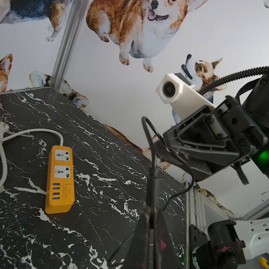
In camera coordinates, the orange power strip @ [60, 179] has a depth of 35 centimetres.
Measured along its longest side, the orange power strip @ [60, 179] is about 16 centimetres.
